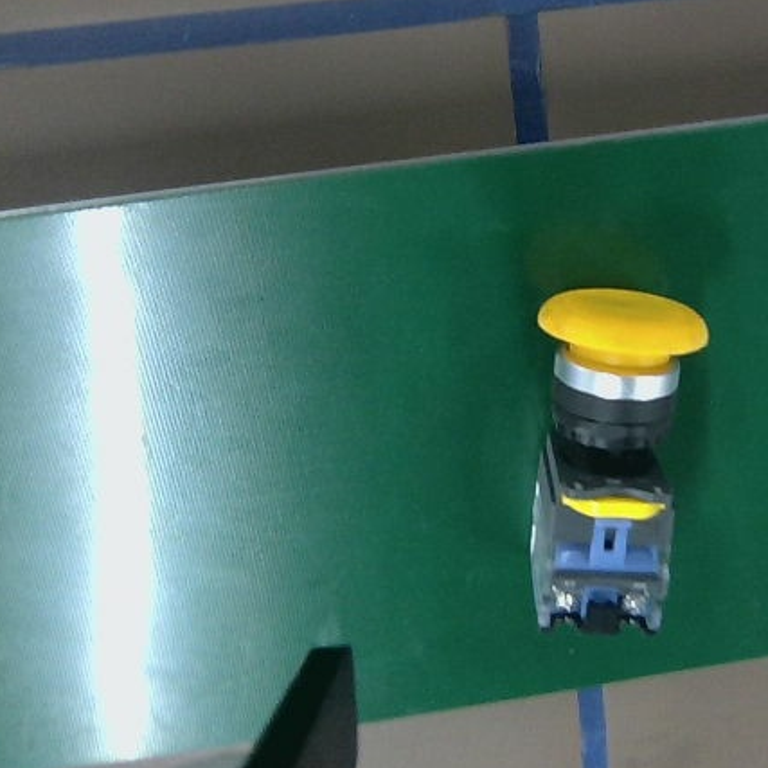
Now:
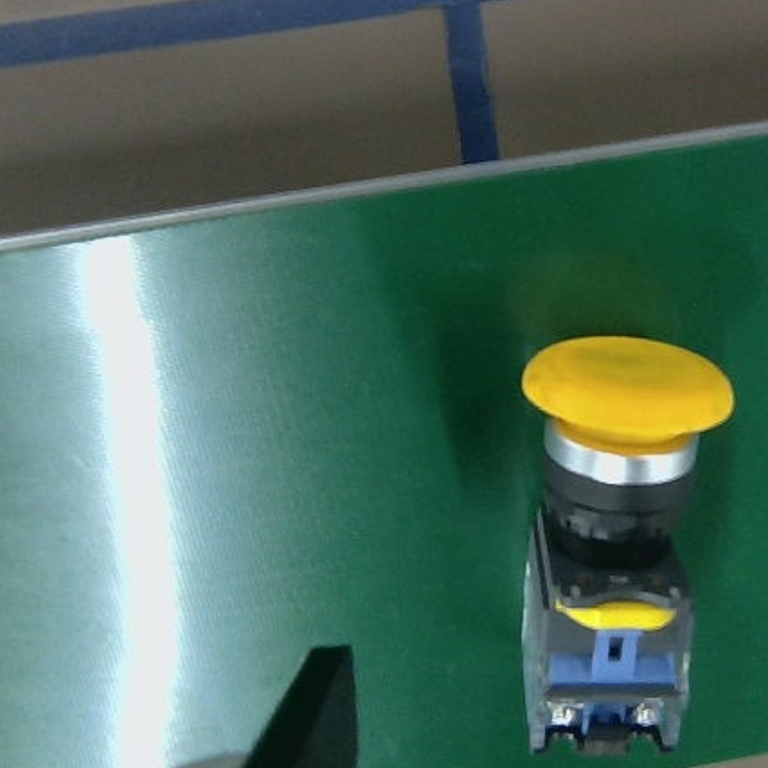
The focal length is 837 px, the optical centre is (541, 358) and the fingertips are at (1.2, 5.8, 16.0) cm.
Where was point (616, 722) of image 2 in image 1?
[608, 605]
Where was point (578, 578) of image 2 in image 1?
[580, 478]
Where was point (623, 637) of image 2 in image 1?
[616, 528]
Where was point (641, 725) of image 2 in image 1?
[629, 614]
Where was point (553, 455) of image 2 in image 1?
[561, 378]
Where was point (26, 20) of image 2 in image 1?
[155, 16]
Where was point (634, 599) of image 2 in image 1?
[625, 494]
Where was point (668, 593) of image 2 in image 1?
[653, 490]
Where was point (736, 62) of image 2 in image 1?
[749, 67]
